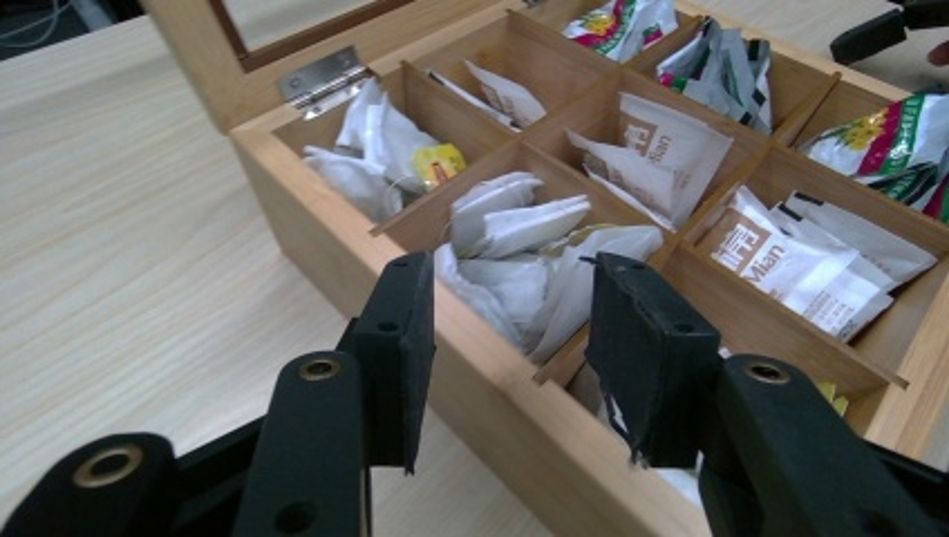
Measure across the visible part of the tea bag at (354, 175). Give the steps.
Real size ≈ 1.4 cm
Edge pixels: (341, 191), (367, 162)
Apparent size = √((367 − 341)² + (191 − 162)²) = 39 px
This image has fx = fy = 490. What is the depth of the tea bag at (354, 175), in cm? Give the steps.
Depth = focal length × real size ÷ apparent size = 490 × 1.4 ÷ 39 = 17.6 cm
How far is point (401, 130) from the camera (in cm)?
19.9
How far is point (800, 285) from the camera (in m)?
0.178
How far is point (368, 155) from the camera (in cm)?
18.2
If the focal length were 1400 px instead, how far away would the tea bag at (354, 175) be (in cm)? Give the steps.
Depth = focal length × real size ÷ apparent size = 1400 × 1.4 ÷ 39 = 50.3 cm
